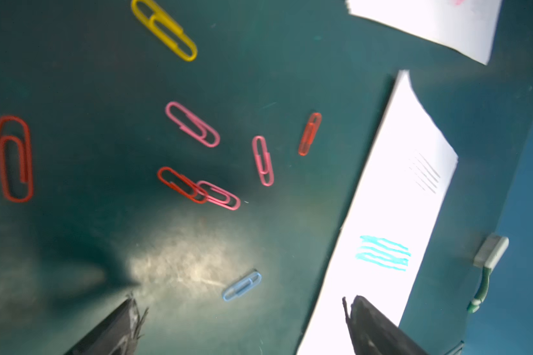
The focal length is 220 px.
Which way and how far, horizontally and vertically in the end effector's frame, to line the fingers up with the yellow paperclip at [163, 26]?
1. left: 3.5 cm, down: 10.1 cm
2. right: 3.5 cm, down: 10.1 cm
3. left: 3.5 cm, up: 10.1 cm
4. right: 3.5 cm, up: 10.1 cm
3
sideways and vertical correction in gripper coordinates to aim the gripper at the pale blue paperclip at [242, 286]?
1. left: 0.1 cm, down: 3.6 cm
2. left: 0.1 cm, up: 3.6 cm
1
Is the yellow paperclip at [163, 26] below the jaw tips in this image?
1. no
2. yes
1
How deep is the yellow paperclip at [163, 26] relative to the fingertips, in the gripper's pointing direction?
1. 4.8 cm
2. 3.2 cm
1
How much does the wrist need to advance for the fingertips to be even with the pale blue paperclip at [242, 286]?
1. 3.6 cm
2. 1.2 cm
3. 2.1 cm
1
